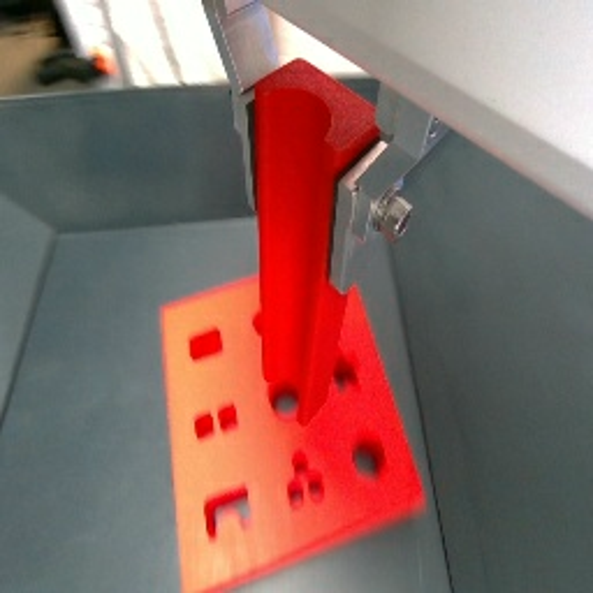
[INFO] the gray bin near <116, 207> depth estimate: 20.4 inches
